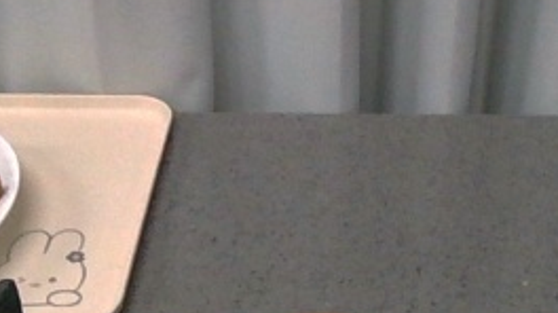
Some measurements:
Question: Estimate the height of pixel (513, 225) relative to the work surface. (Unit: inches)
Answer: 0.0 in.

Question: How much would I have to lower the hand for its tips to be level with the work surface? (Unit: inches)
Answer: 11.1 in.

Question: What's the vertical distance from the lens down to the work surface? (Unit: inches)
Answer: 13.9 in.

